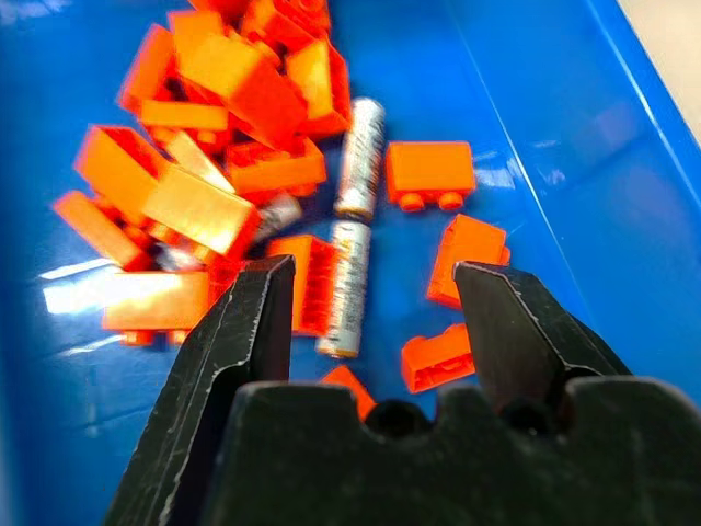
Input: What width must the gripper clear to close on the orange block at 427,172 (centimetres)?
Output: 2
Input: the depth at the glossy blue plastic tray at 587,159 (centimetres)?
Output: 15
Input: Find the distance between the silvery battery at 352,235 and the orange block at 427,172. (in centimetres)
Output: 4
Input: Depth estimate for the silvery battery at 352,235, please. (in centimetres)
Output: 15
